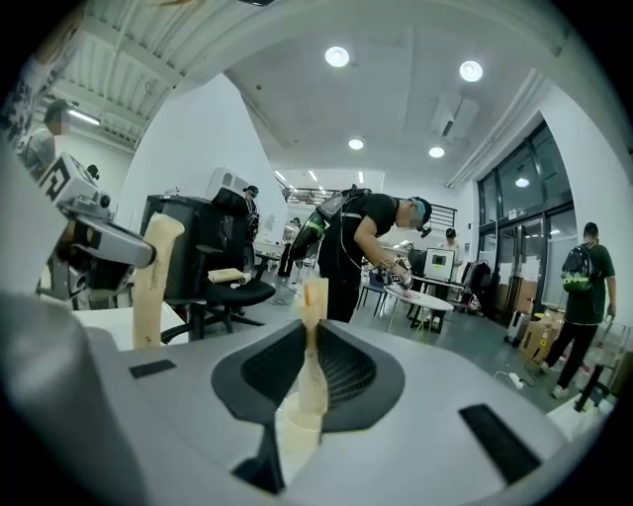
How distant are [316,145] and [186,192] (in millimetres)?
5654

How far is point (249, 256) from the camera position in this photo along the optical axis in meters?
1.40

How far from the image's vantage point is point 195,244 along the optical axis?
3.401 feet

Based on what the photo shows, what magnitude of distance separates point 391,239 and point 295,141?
5.81 meters

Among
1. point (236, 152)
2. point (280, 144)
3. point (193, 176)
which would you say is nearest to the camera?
point (193, 176)

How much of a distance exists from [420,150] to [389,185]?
72.82 inches

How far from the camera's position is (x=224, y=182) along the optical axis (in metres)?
2.13

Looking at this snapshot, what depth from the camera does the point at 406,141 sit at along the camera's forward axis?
4.11 m

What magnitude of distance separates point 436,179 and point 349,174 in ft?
12.36

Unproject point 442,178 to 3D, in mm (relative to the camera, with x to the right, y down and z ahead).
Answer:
(5049, -2893, 4530)

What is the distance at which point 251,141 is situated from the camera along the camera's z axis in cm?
271.9

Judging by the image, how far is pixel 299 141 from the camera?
222.04 inches

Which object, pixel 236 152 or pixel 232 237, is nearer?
pixel 232 237

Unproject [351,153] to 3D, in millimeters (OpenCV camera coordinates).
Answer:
(1506, -4088, 5532)

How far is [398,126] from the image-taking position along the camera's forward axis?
12.163 ft

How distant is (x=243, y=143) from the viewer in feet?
8.32

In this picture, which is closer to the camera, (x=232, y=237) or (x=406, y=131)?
(x=232, y=237)
